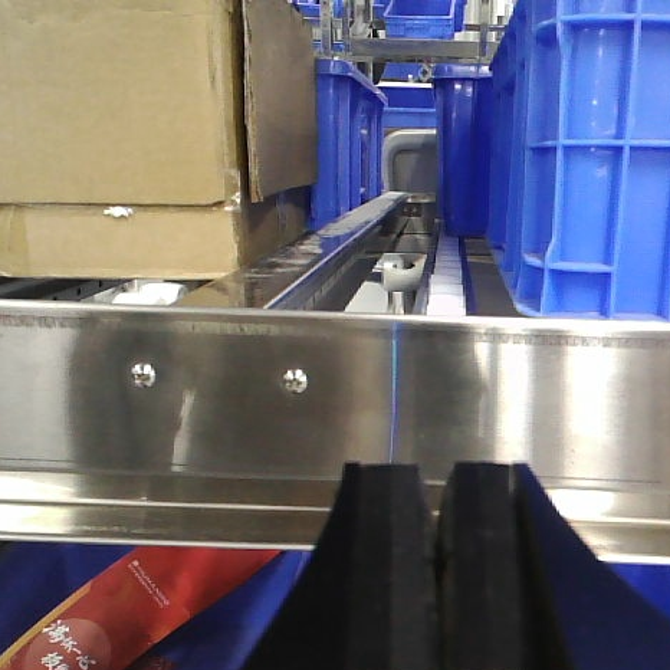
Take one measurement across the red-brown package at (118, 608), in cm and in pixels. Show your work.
Actual span: about 10.2 cm
Endpoints: (96, 578), (148, 648)
Span in pixels = sqrt((148 - 96)^2 + (648 - 578)^2) = 87 px
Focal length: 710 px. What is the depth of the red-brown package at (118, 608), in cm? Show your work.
Depth = focal length * actual span / span in pixels = 710 * 10.2 / 87 = 83.2 cm
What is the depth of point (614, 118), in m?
0.314
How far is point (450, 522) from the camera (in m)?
0.097
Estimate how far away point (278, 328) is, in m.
0.268
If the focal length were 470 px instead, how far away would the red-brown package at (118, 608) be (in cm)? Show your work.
Depth = focal length * actual span / span in pixels = 470 * 10.2 / 87 = 55.1 cm
